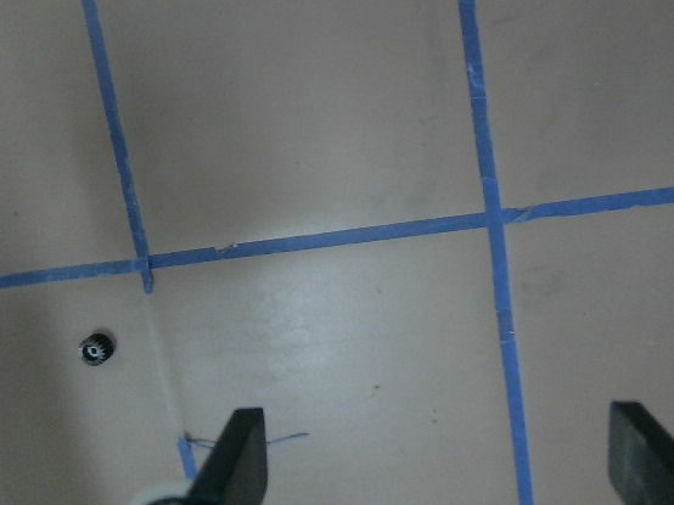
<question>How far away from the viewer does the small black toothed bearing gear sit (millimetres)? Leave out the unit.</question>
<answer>414</answer>
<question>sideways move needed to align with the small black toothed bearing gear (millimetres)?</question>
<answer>230 to the left</answer>
